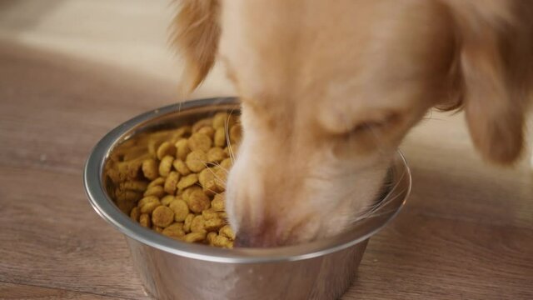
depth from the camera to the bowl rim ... 62.9 cm
